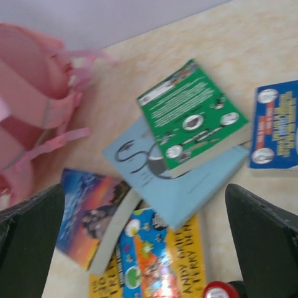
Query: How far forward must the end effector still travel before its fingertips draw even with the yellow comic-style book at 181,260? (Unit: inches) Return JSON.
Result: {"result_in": 1.4}
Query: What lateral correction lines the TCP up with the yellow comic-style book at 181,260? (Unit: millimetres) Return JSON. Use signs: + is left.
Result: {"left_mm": -41}
